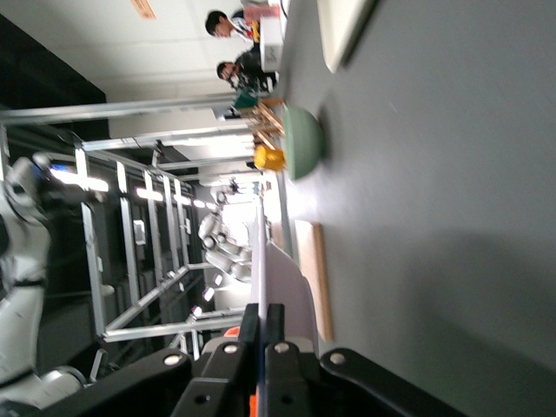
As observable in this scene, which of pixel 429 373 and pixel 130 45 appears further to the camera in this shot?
pixel 130 45

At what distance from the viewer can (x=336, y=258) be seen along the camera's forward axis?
1.771 feet

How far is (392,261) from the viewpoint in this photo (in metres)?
0.305

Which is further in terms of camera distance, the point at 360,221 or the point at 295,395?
the point at 360,221

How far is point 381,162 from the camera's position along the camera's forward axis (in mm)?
307

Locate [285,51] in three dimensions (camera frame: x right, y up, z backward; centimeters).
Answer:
(1.2, 45.4, -96.2)

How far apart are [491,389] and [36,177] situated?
2.719 feet

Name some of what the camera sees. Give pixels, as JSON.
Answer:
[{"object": "white ceiling", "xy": [104, 43]}]

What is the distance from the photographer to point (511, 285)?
0.517 feet

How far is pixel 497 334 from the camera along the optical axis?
0.561 ft

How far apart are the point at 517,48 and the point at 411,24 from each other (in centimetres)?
10.4

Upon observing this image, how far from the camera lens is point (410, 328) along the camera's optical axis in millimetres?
278

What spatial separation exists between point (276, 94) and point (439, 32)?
120.2 centimetres

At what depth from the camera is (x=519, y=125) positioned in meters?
0.143

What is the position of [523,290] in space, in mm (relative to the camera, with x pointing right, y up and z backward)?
(110, -37, -151)

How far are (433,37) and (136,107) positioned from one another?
1.422 metres

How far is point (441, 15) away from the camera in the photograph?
191 mm

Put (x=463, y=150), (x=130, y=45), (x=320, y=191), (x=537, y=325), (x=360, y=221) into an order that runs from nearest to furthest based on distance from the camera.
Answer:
1. (x=537, y=325)
2. (x=463, y=150)
3. (x=360, y=221)
4. (x=320, y=191)
5. (x=130, y=45)
